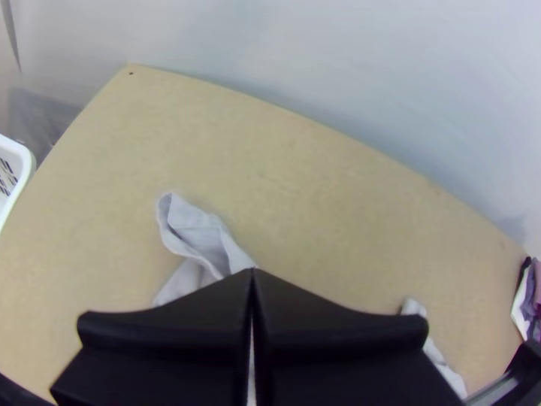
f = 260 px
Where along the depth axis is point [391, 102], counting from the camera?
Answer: About 35.9 centimeters
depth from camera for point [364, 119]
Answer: About 39.8 centimeters
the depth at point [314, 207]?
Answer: About 32.1 centimeters
